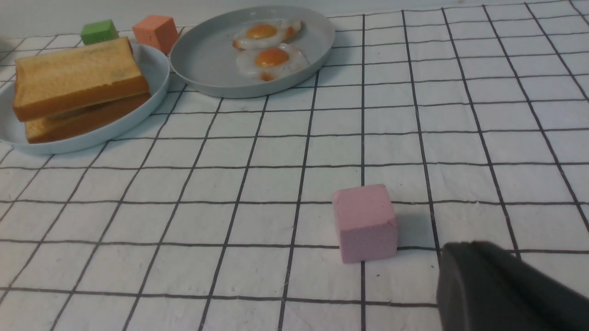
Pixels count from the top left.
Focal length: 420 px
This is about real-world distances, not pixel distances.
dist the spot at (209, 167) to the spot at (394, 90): 19 cm
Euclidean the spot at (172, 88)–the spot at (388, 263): 32 cm
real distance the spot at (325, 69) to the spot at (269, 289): 27 cm
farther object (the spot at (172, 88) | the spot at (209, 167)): The spot at (172, 88)
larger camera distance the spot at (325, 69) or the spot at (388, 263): The spot at (325, 69)
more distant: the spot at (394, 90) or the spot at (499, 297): The spot at (394, 90)
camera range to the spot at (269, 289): 27 cm
